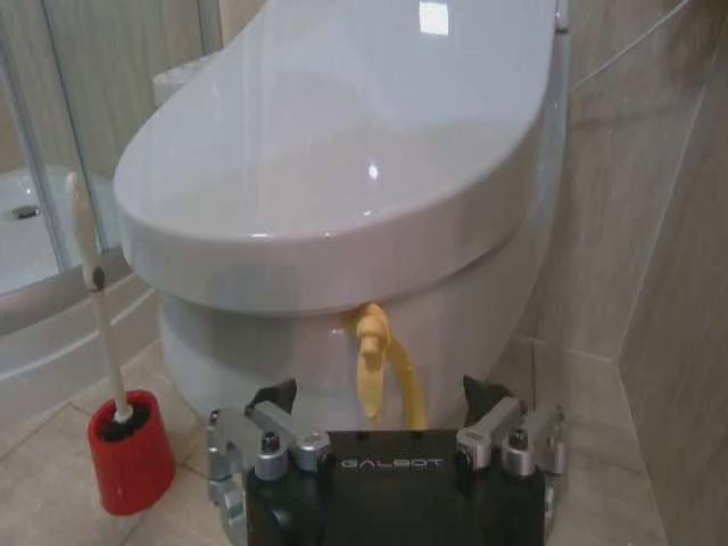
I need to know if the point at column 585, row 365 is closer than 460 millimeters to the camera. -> no
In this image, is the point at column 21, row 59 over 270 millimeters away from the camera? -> yes
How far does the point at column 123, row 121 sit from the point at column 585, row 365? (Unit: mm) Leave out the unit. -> 1143
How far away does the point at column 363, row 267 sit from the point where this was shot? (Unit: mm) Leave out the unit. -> 194
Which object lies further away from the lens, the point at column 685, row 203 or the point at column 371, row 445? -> point at column 685, row 203
